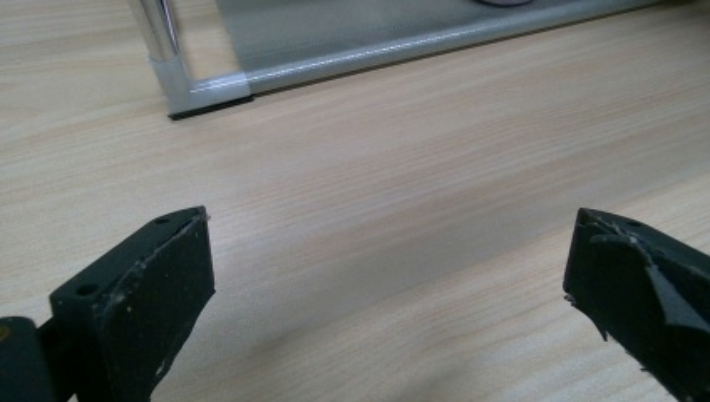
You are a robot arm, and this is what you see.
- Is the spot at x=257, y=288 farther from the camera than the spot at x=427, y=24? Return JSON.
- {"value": false}
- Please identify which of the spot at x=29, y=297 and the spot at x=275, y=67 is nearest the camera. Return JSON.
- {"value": "spot at x=29, y=297"}
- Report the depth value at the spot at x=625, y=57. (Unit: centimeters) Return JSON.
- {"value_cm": 20.7}
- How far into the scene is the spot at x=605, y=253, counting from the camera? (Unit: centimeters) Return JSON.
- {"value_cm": 7.8}
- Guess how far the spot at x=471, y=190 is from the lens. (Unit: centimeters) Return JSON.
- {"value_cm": 15.2}
